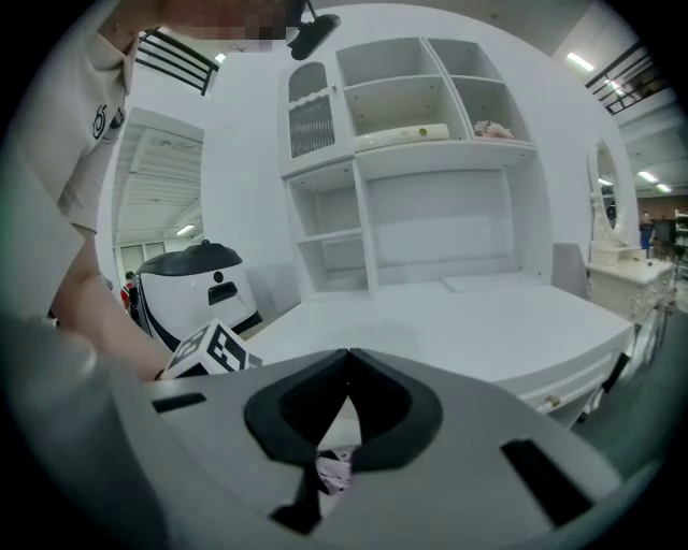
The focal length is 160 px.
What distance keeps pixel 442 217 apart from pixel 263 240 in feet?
3.18

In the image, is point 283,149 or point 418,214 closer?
point 283,149

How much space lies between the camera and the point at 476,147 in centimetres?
37.5

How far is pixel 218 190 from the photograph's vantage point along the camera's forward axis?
94.5 centimetres

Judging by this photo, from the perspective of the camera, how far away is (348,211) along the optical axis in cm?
73.3

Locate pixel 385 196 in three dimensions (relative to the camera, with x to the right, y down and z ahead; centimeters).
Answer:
(17.7, -34.1, 69.9)

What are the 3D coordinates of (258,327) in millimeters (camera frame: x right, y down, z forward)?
(-354, 230, 581)

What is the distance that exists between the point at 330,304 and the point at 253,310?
0.48m

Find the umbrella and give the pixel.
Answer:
(332,468)

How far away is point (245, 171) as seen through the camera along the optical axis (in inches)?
33.55

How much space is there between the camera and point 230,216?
3.129ft

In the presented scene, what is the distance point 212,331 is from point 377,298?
529 mm

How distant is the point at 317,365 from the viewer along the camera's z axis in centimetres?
8.2

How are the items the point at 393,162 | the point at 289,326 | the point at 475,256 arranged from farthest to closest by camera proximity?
the point at 475,256 → the point at 393,162 → the point at 289,326

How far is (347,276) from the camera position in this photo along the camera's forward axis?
802mm

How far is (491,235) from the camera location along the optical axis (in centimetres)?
59.5

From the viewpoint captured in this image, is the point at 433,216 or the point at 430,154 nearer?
the point at 430,154

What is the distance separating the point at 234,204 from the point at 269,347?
3.369 feet
